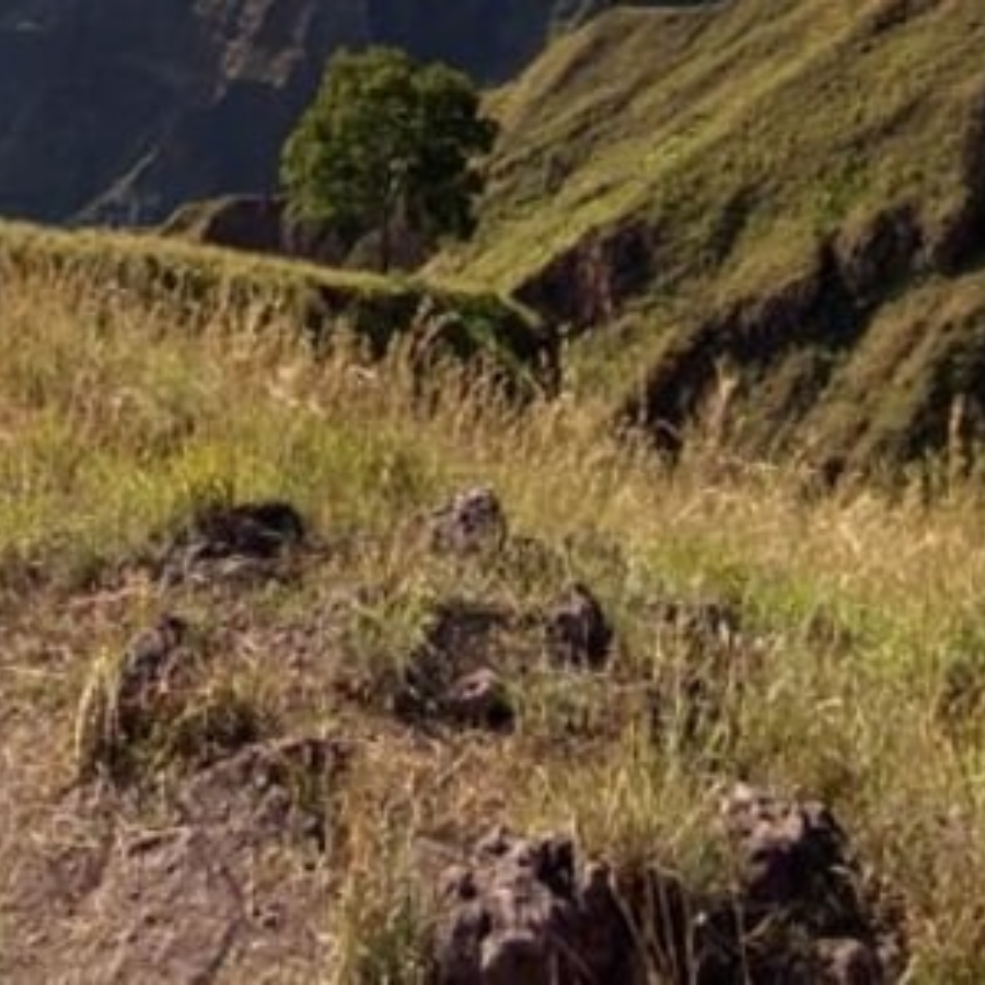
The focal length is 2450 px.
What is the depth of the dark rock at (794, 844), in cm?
426.2
